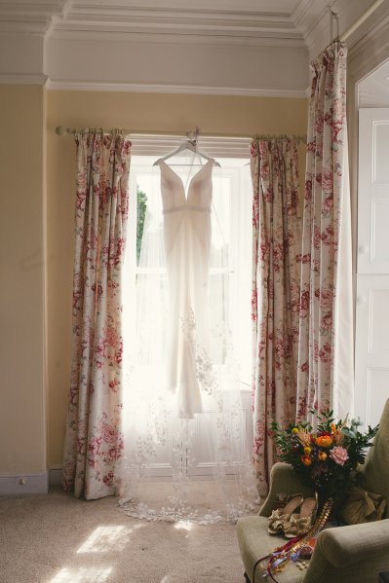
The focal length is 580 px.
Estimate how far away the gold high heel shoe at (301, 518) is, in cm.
231.4
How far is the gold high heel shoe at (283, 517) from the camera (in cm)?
238.9
